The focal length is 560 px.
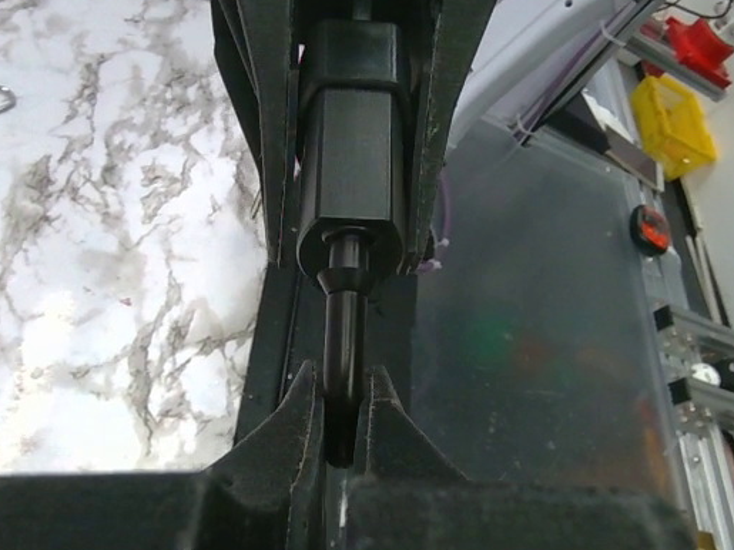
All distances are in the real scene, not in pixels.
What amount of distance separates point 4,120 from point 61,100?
0.055m

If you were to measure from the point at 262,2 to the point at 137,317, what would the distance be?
0.383 meters

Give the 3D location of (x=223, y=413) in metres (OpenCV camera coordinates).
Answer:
(-0.117, 0.113, 0.449)

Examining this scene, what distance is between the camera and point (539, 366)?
629 millimetres

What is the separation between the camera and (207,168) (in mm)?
562

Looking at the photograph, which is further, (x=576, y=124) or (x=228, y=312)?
(x=576, y=124)

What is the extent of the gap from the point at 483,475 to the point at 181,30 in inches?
22.75

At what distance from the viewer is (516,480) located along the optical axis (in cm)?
54.0

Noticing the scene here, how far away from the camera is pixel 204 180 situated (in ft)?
1.819

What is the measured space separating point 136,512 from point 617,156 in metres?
1.028

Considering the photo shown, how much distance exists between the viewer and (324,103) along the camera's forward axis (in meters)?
0.127

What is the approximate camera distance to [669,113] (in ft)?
9.462

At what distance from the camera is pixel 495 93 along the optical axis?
18.12 inches

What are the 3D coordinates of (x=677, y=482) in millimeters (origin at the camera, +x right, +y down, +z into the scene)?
(367, 244, 638)

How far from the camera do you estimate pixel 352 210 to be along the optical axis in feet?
0.384

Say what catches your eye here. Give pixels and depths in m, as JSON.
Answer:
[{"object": "black rectangular block", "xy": [354, 143], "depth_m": 0.124}, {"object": "thin black stem", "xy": [339, 341], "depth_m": 0.119}]

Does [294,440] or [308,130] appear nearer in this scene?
[294,440]

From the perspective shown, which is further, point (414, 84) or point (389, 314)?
point (389, 314)
